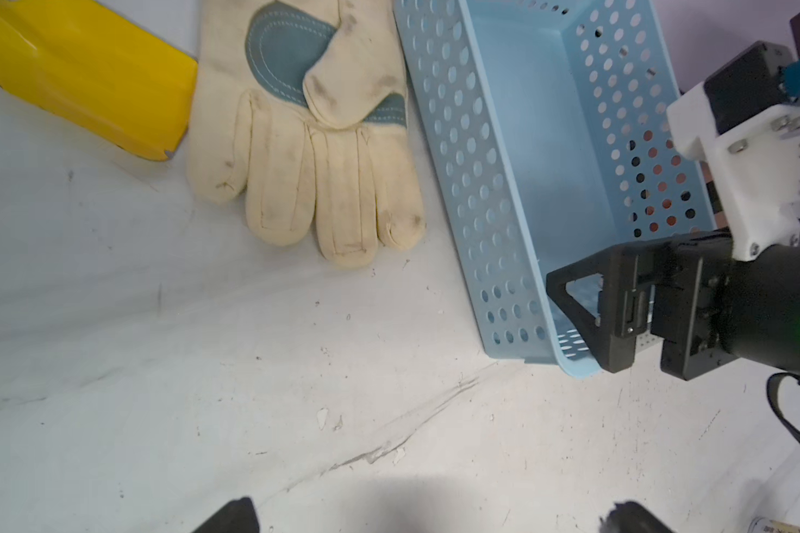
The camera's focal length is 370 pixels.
In the wrist view, the vertical jog that puts the tool tip in line with the light-blue basket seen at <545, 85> is 11.5 cm up.
Taken left-right from the claw, the yellow trowel is located 19.3 cm to the left.
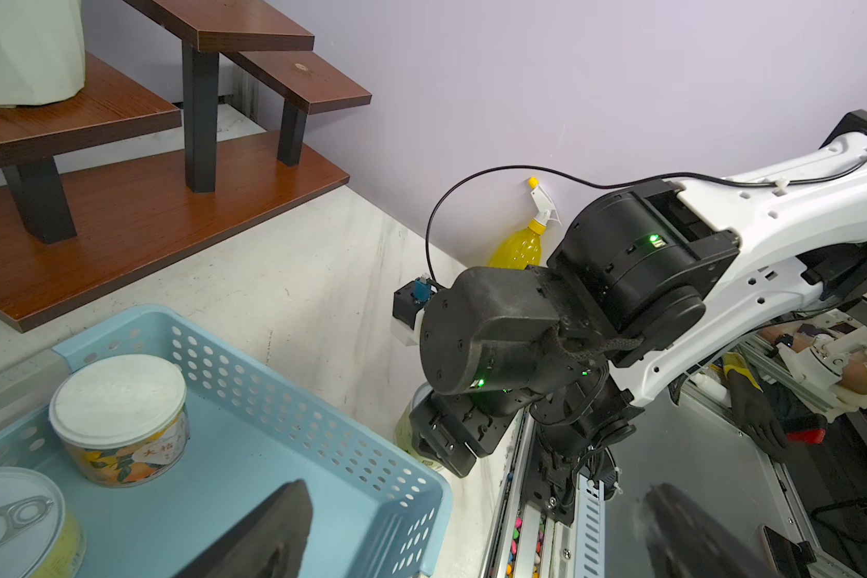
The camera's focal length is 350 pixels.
Taken left-right from the claw, the can seen at <119, 421> is located 24.2 cm to the left.
